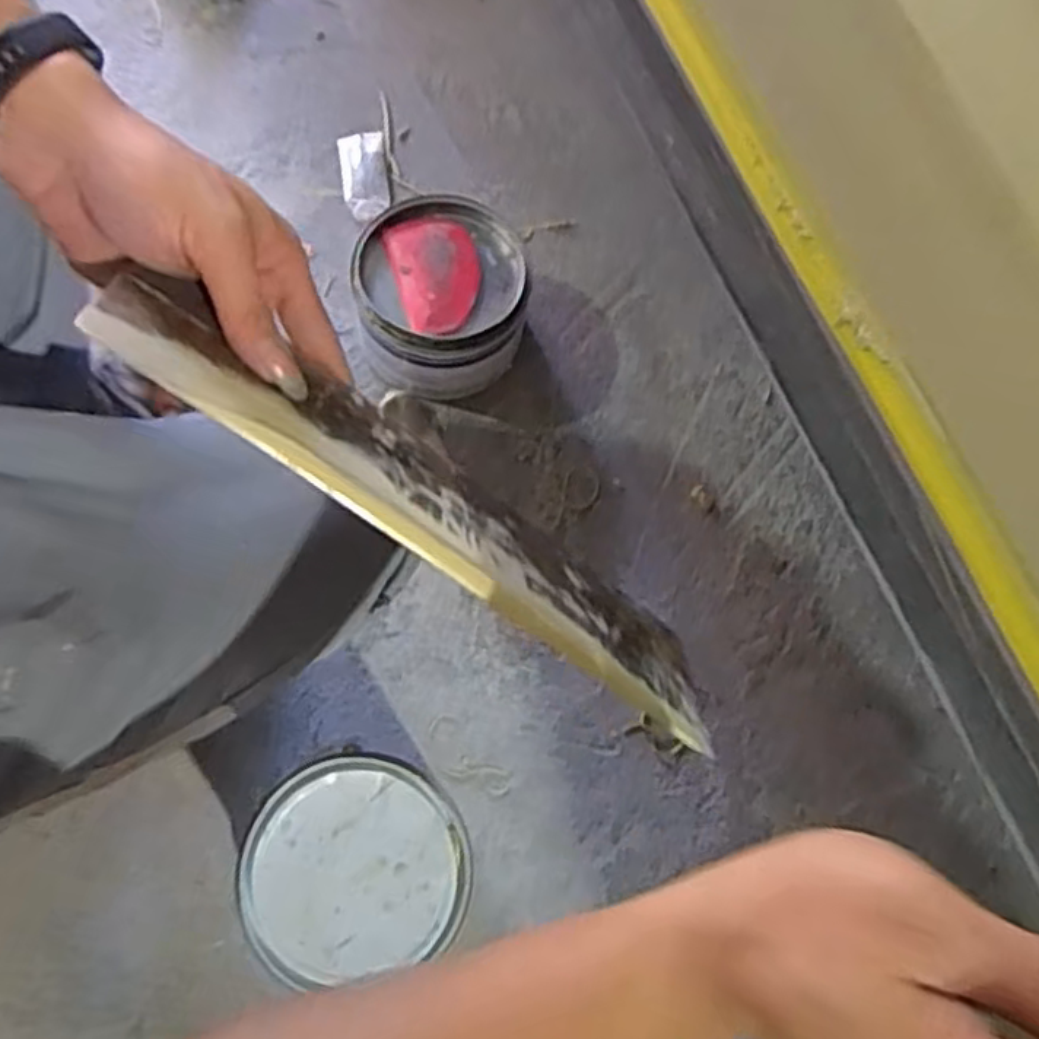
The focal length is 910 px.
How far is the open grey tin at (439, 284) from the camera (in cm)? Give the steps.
Edge pixels: (439, 193), (439, 400)
Real size ≈ 18.7 cm
Size in the image = 400 − 193 = 207 px
Depth = focal length × real size ÷ size in the image = 910 × 18.7 ÷ 207 = 82.2 cm
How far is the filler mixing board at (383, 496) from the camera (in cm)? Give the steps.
Edge pixels: (103, 284), (699, 696)
Real size ≈ 32.5 cm
Size in the image = √((699 − 103)² + (696 − 284)²) = 725 px
Depth = focal length × real size ÷ size in the image = 910 × 32.5 ÷ 725 = 40.8 cm
